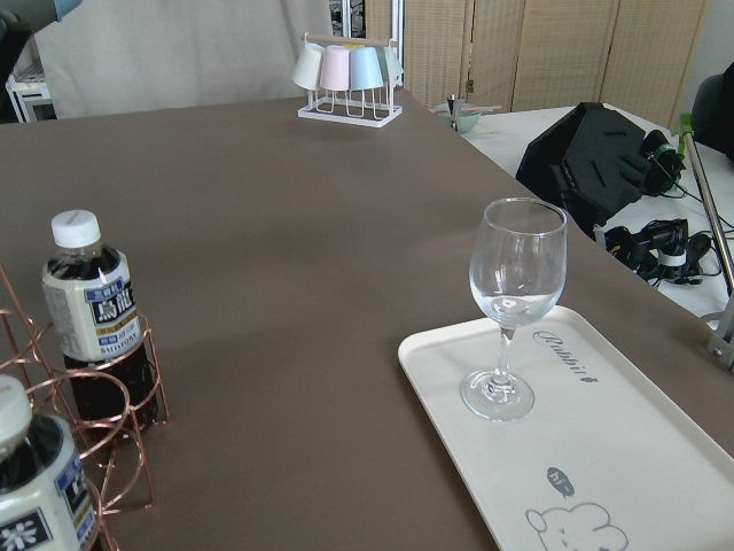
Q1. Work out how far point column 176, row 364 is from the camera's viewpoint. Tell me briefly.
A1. Roughly 0.572 m from the viewpoint.

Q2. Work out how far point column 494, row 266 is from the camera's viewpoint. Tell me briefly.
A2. Roughly 0.419 m from the viewpoint.

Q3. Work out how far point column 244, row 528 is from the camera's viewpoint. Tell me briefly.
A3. Roughly 0.413 m from the viewpoint.

